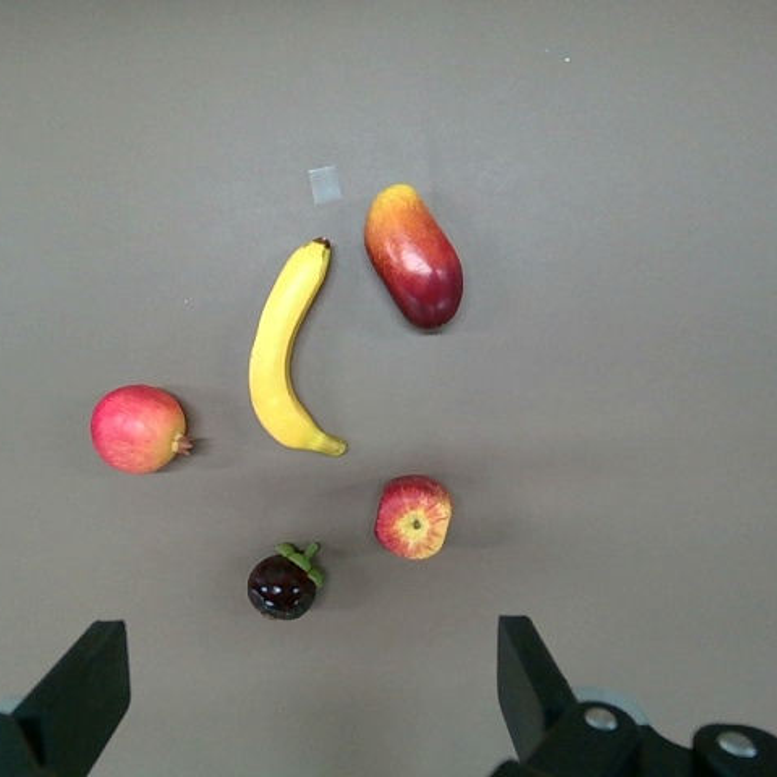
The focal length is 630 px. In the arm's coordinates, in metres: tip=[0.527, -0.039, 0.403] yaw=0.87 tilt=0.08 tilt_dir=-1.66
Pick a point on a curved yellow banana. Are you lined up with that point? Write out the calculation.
Curved yellow banana: pixel (280, 411)
Going straight down, the gripper lands at: (376, 401)
Error right in the image ≈ -0.082 m
Error up in the image ≈ -0.002 m
Image right, in the arm's axes = (cos(yaw), sin(yaw)) = (cos(0.87), sin(0.87)) = (0.645, 0.764)
Image up, in the arm's axes = (-sin(yaw), cos(yaw)) = (-0.764, 0.645)
Move = error right × image right + error up × image up = -0.082 × (0.645, 0.764) + (-0.002) × (-0.764, 0.645) = (-0.051, -0.064) m
New position = tip + move = (0.527, -0.039) + (-0.051, -0.064) = (0.476, -0.103) m
Distance to move = √((-0.051)² + (-0.064)²) = 0.082 m
Lined up (within 0.02 m)? 0.082 ≥ 0.02, so no
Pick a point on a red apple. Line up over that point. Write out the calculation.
Red apple: pixel (413, 513)
Going straight down, the gripper lands at: (376, 401)
Error right in the image ≈ 0.031 m
Error up in the image ≈ -0.086 m
Image right, in the arm's axes = (cos(yaw), sin(yaw)) = (cos(0.87), sin(0.87)) = (0.645, 0.764)
Image up, in the arm's axes = (-sin(yaw), cos(yaw)) = (-0.764, 0.645)
Move = error right × image right + error up × image up = 0.031 × (0.645, 0.764) + (-0.086) × (-0.764, 0.645) = (0.086, -0.032) m
New position = tip + move = (0.527, -0.039) + (0.086, -0.032) = (0.613, -0.071) m
Distance to move = √(0.086² + (-0.032)²) = 0.092 m
Lined up before moving (within 0.02 m)? 0.092 ≥ 0.02, so no
